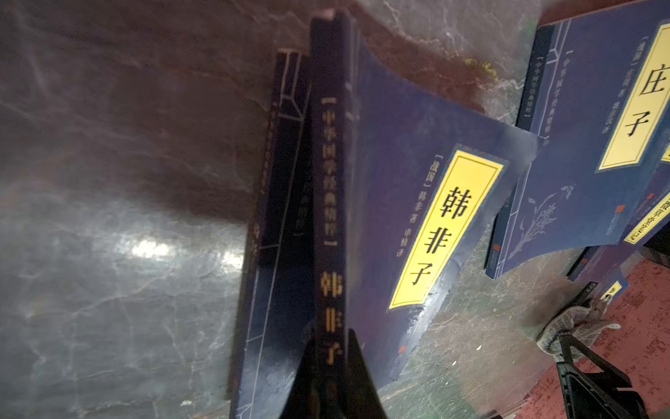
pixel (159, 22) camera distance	68 millimeters
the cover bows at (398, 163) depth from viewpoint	98 millimeters
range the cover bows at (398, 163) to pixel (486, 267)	186 millimeters
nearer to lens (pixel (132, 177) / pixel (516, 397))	pixel (132, 177)
